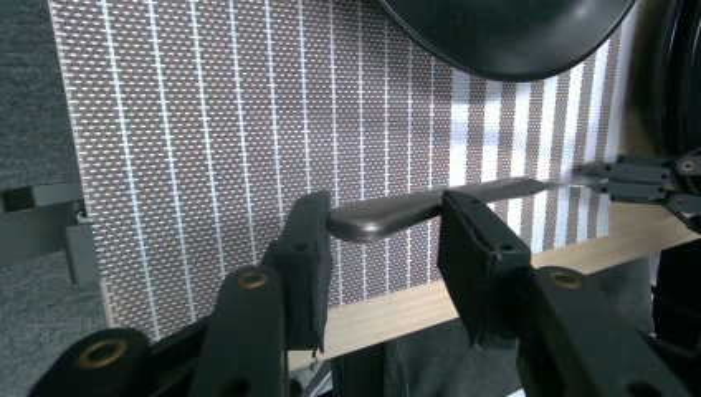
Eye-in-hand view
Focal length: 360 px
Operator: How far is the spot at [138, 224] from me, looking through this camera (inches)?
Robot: roughly 5.1 inches
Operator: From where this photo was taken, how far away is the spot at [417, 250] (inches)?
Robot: roughly 7.4 inches
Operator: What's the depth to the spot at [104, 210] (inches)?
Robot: roughly 4.8 inches
